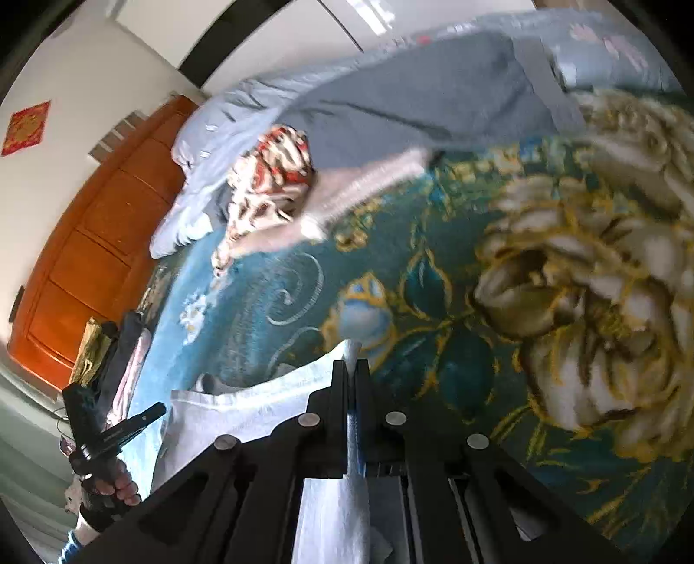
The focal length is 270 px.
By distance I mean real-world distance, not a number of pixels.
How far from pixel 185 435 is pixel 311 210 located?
318 mm

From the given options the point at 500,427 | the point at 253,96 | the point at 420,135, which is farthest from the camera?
the point at 253,96

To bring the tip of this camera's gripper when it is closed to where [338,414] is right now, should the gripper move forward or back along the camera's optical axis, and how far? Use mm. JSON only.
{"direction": "back", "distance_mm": 41}

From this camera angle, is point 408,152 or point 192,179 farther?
point 192,179

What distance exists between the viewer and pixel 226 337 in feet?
1.055

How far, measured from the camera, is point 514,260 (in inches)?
5.88

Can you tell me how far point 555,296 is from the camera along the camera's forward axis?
122 millimetres

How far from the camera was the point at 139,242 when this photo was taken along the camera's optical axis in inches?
38.18

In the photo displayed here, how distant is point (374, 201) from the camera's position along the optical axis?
0.888ft

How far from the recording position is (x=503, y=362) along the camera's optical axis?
0.127m

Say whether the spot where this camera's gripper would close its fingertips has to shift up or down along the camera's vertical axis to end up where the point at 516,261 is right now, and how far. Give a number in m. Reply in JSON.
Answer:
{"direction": "up", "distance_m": 0.060}

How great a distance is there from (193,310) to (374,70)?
52.3 cm

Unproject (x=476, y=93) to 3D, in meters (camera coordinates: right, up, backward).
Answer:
(0.143, 0.226, -0.202)

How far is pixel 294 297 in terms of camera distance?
10.71 inches

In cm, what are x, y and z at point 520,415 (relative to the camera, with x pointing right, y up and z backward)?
(9.1, -6.1, -10.7)

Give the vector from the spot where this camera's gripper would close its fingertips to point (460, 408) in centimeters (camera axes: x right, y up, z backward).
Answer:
(6.3, -2.4, 0.0)

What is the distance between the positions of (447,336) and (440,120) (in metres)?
0.234

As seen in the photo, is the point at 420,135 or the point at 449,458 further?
the point at 420,135

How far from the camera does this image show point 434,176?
23.5cm

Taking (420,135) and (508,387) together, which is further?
(420,135)

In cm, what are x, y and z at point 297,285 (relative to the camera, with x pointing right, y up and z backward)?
(-5.2, 1.4, -28.0)

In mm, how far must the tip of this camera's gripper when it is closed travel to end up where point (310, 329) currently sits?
112

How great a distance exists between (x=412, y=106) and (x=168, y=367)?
0.583 m

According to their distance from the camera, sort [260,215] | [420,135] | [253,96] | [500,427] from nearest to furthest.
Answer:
1. [500,427]
2. [420,135]
3. [260,215]
4. [253,96]

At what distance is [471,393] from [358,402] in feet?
0.251

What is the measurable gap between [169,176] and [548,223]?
5.062 ft

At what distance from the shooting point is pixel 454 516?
42 millimetres
